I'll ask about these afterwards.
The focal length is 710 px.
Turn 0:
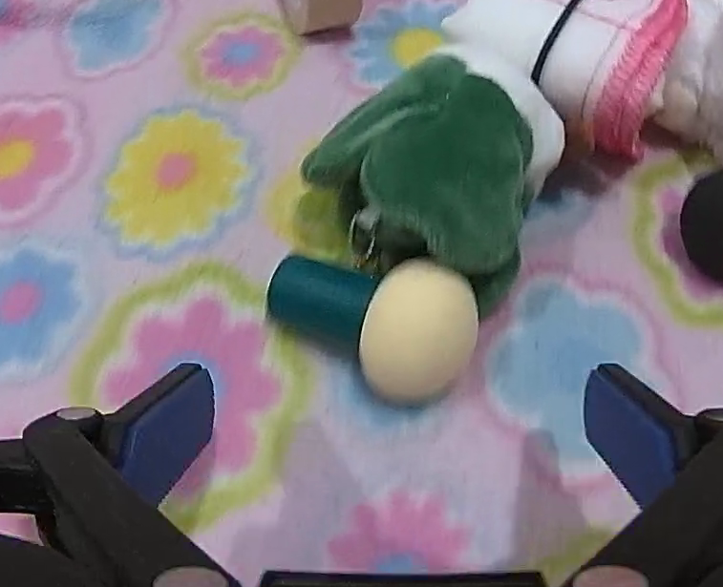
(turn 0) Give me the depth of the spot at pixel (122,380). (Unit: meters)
Around 0.201 m.

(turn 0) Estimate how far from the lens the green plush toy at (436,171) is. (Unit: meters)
Around 0.186 m.

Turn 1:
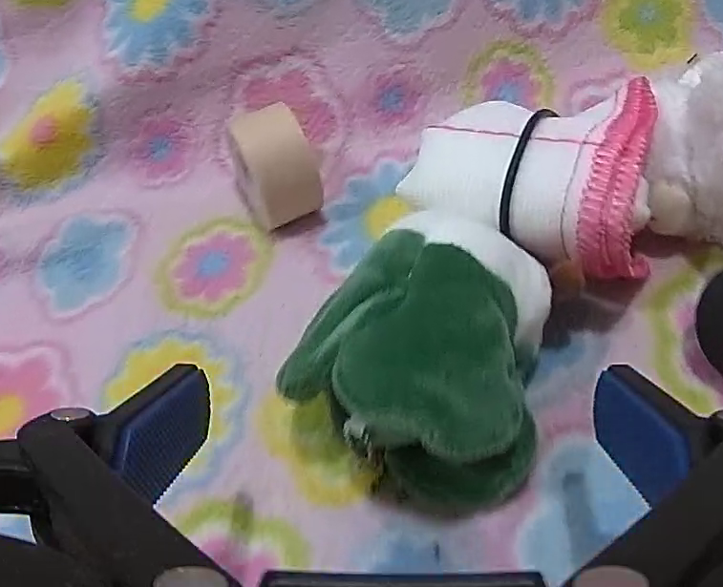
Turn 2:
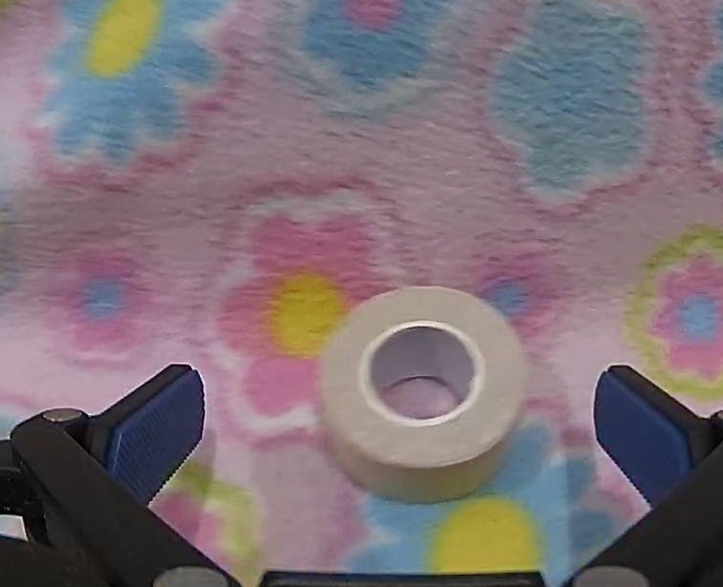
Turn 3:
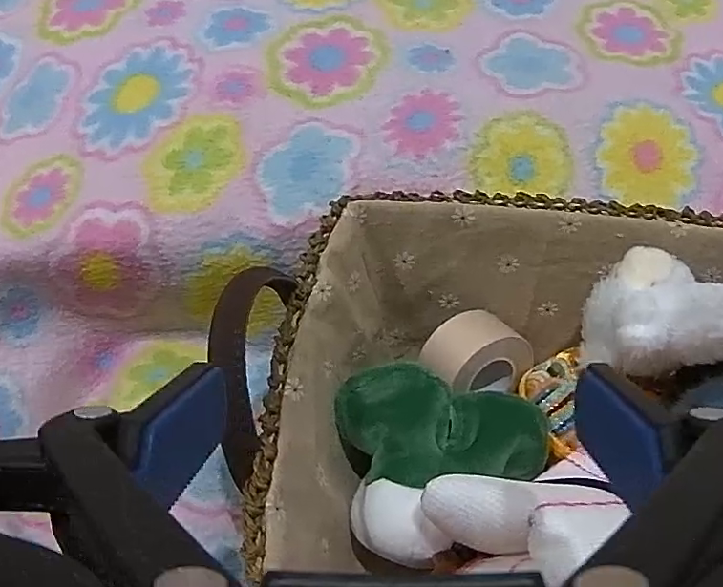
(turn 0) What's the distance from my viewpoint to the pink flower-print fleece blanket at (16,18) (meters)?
Around 0.281 m.

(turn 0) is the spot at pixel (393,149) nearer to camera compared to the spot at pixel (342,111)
Yes.

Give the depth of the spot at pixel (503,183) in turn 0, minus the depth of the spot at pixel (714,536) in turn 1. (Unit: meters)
0.121 m.

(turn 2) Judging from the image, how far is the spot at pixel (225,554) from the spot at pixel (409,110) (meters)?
Around 0.119 m.

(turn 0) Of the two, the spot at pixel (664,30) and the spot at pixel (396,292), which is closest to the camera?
The spot at pixel (396,292).

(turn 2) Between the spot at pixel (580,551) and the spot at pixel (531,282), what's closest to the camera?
The spot at pixel (580,551).

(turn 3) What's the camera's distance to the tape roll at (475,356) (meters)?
Around 0.299 m.

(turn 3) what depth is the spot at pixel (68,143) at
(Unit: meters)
Around 0.356 m.

